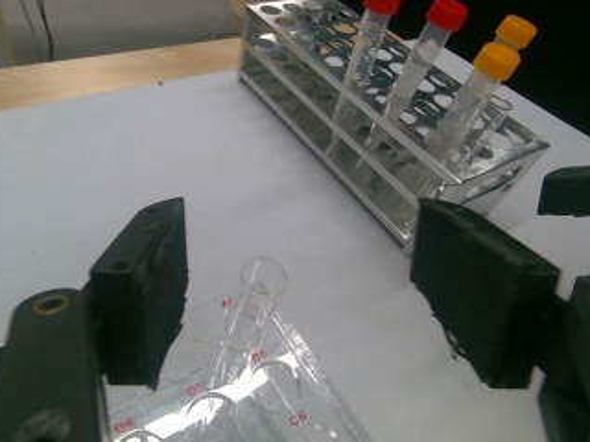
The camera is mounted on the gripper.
I want the depth gap: how far behind pixel x=166, y=369 is pixel x=362, y=30? (in centimetres) Roughly is fine.
~13 cm

I want the depth gap: how far behind pixel x=342, y=116 is pixel x=264, y=69? (in centimetres) Roughly is fine.
~6 cm

I want the depth gap: how far behind pixel x=395, y=302 is pixel x=192, y=137? (in centimetres) Roughly is fine.
~6 cm

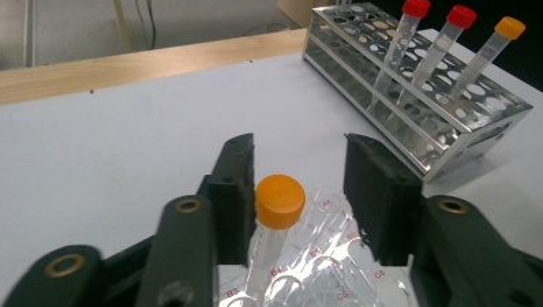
I want the depth gap: how far behind pixel x=513, y=216 is pixel x=193, y=3? (in centimetres) Roughly is fine.
~181 cm

I want the depth gap: how far behind pixel x=442, y=30 is pixel x=23, y=88? (in centimetres) Roughly is fine.
~7 cm

